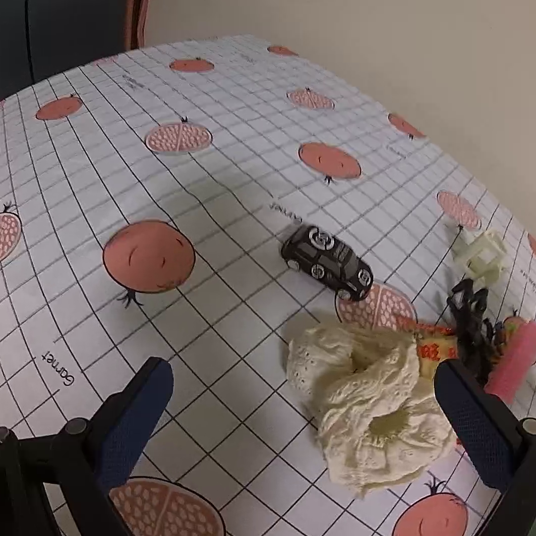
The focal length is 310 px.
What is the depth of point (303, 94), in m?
0.40
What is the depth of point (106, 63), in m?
0.35
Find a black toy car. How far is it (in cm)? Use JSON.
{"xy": [312, 251], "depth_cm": 21.7}
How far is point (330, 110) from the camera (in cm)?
39.6
